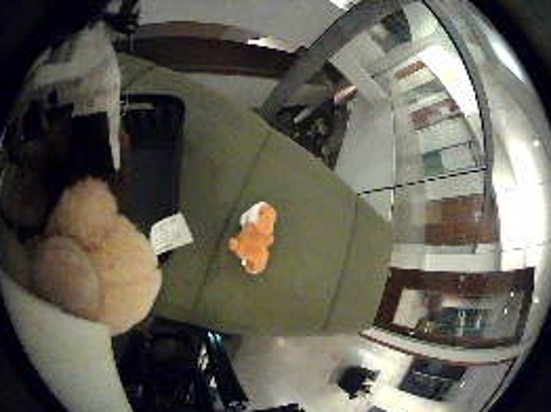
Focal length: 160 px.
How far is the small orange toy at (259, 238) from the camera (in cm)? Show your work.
Physical span ≈ 9.9 cm
Opposite edges: (237, 232), (272, 242)
Span in the image = √((272 − 237)² + (242 − 232)²) = 36 px
Depth = focal length × physical span ÷ span in the image = 160 × 9.9 ÷ 36 = 44.0 cm
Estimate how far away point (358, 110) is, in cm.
427.3
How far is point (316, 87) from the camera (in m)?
4.259
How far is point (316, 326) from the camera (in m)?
0.597
